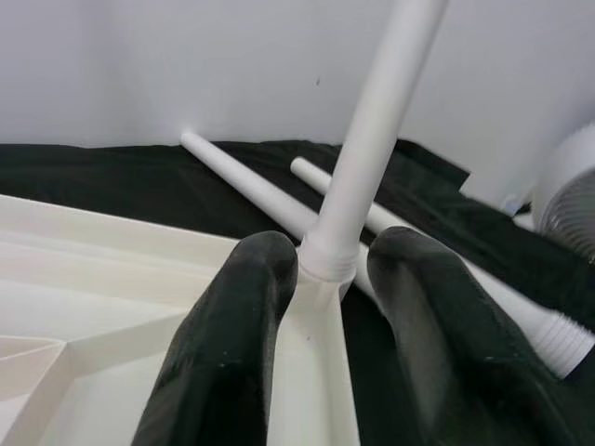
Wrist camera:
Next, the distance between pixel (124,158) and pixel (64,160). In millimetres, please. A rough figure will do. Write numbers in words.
sixty-seven millimetres
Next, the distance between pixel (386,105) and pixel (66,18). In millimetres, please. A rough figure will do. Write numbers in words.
three hundred forty-three millimetres
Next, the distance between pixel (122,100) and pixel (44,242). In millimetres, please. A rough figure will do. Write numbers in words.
two hundred twenty-three millimetres
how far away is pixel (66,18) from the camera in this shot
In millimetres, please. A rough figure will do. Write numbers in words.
three hundred seventy-eight millimetres
